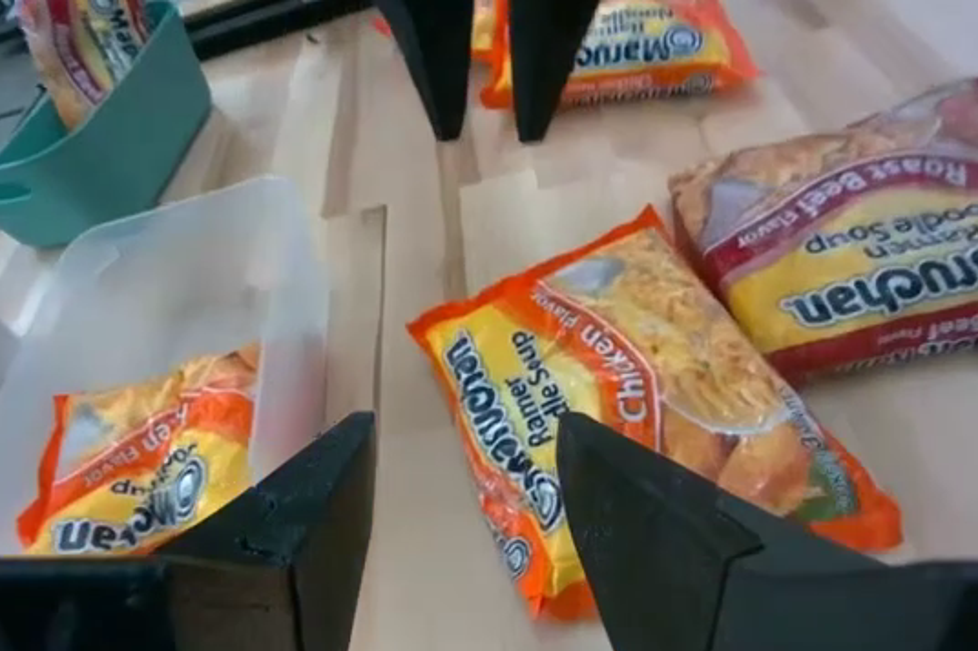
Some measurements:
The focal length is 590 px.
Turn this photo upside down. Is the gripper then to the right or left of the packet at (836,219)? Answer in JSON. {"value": "right"}
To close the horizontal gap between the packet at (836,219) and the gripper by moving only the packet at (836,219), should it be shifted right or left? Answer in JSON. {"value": "left"}
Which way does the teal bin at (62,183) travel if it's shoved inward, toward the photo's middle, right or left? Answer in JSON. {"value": "right"}
